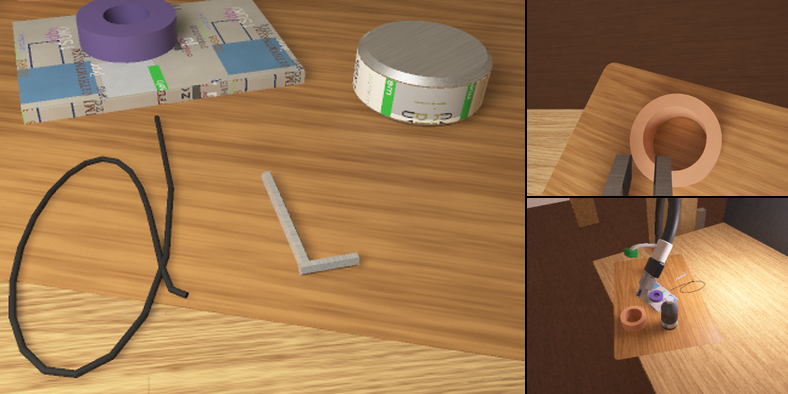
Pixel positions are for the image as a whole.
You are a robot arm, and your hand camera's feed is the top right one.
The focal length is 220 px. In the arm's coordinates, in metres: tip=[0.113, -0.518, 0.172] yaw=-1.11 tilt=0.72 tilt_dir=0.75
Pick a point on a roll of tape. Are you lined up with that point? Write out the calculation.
Roll of tape: at (663, 113)
Spot straight below the gripper: (667, 171)
Offset right in the picture: about -0.011 m
Offset up in the picture: about 0.072 m
Picture right, in the arm's axes = (cos(yaw), sin(yaw)) = (cos(-1.11), sin(-1.11)) = (0.445, -0.896)
Picture up, in the arm's axes = (-sin(yaw), cos(yaw)) = (0.896, 0.445)
Move = offset right * picture right + offset up * picture up = -0.011 * (0.445, -0.896) + 0.072 * (0.896, 0.445) = (0.060, 0.042) m
Target = tip + move = (0.113, -0.518) + (0.060, 0.042) = (0.173, -0.476) m
Distance to move = sqrt(0.060^2 + 0.042^2) = 0.073 m
Lined up (within 0.02 m)? 0.073 >= 0.02, so no
